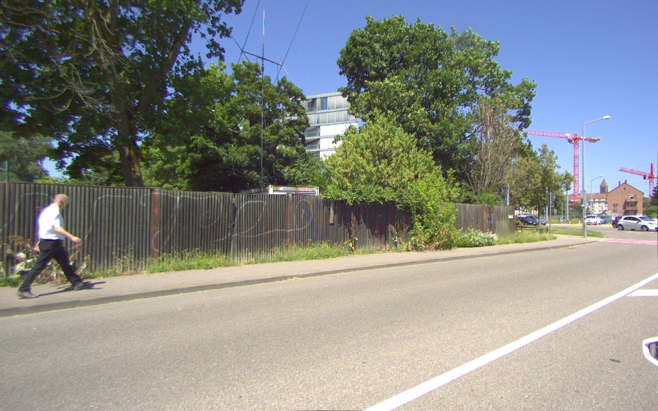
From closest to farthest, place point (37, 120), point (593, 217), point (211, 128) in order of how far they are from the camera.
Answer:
point (37, 120) < point (211, 128) < point (593, 217)

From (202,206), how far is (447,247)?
9858 mm

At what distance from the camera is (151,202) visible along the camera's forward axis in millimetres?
8674

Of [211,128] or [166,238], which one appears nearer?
[166,238]

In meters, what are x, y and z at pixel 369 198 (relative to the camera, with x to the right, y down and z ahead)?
(1.46, -0.35, 12.78)

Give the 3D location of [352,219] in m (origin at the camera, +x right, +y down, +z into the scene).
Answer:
(0.81, 0.41, 12.69)

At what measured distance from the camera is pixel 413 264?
10099 millimetres

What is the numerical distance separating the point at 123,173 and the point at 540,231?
23916mm

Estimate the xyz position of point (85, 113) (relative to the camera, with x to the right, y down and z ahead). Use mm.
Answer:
(-10364, -3842, 14216)

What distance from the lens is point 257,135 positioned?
94.2 ft

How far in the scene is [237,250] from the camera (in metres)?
9.99

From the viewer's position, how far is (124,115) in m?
15.8

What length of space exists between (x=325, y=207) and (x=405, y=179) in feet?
23.6

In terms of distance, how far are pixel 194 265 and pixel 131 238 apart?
1.62 metres

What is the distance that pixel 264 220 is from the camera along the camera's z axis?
10541 millimetres

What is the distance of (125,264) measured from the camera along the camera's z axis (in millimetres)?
8158

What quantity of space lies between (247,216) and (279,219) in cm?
111

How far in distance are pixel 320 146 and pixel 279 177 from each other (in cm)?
4506

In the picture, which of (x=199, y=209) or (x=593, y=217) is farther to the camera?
(x=593, y=217)

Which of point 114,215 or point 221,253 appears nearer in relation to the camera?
point 114,215

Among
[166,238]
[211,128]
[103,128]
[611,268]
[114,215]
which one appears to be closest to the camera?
[114,215]

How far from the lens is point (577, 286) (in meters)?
7.13

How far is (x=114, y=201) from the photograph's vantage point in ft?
27.0
